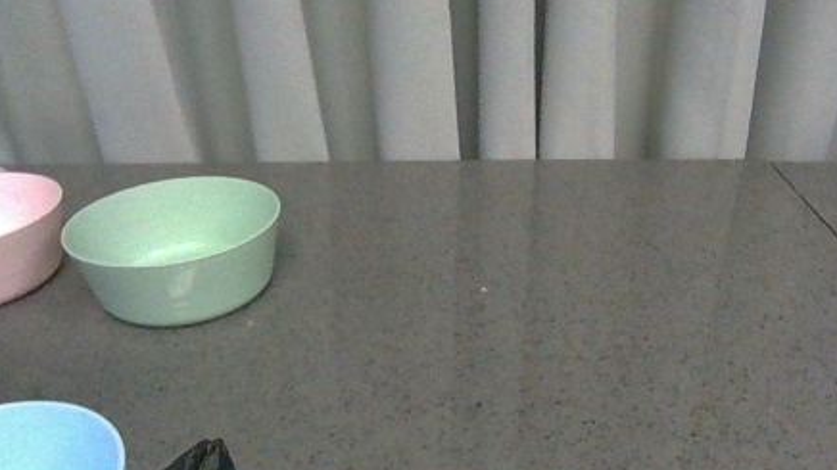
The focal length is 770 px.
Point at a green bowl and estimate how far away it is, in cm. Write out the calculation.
Location: (202, 265)
Opposite edges: (68, 251), (273, 251)
Size in pixels = 273 - 68 = 205 px
True size ≈ 10.8 cm
Distance = focal length × true size / size in pixels = 770 × 10.8 / 205 = 40.6 cm
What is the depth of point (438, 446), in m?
0.328
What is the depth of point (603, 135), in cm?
63.1
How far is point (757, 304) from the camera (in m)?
0.431
